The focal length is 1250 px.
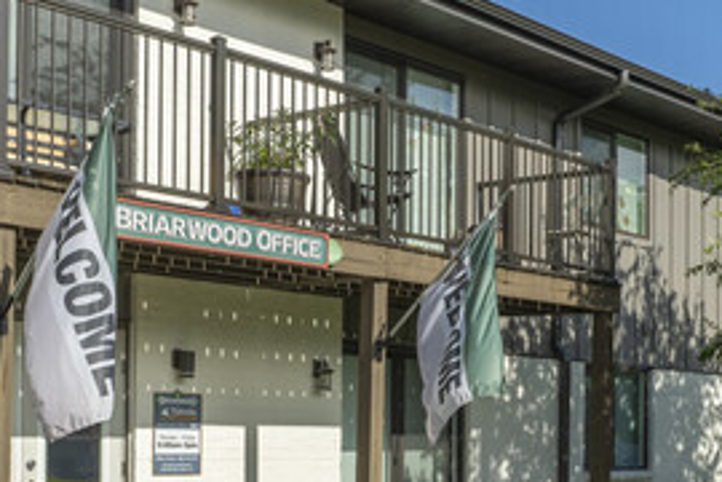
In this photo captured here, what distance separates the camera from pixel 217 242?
26.5 feet

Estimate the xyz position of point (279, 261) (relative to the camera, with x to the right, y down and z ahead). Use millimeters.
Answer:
(-561, 140, 8541)

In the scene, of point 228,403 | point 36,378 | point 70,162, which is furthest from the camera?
point 228,403

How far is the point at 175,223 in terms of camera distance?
7.79 meters

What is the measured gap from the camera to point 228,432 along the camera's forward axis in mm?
10052

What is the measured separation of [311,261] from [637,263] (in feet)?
23.4

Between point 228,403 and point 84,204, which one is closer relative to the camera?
point 84,204

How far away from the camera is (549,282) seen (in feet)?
36.9

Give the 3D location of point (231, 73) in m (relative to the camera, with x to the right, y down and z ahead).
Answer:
(-1.00, -1.27, 9.64)

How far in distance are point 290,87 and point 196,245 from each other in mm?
2632

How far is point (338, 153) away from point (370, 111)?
0.50 metres

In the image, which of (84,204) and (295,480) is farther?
(295,480)

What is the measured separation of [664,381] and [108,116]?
33.1 ft

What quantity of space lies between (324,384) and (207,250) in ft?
10.9

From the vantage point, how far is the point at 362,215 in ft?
35.2

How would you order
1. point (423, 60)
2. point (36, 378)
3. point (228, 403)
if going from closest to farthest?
point (36, 378) → point (228, 403) → point (423, 60)

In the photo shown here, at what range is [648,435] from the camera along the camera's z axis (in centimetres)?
1493

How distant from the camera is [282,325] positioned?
10.7 metres

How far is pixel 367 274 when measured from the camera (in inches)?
376

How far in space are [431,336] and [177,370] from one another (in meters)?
2.05

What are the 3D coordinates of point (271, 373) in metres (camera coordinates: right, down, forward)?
(-0.76, 1.13, 10.52)

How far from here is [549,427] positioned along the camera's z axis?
532 inches

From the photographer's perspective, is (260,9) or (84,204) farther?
(260,9)
